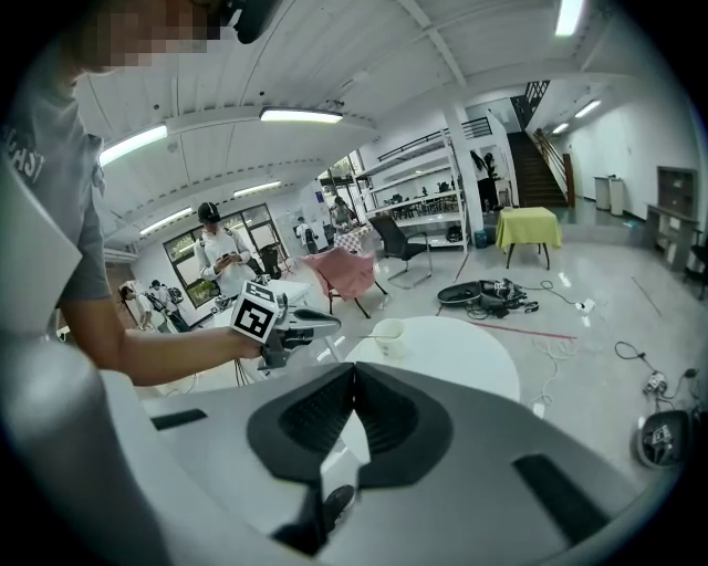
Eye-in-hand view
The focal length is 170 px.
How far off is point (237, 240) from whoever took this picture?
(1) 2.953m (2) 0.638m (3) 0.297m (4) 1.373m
(4)
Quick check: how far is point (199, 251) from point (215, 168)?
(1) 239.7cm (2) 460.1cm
(1)
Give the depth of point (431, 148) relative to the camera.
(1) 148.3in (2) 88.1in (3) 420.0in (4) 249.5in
(2)
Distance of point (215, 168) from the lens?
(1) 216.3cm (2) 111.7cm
(1)
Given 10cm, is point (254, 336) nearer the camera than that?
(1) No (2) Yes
(1)
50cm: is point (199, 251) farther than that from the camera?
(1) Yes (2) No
(1)
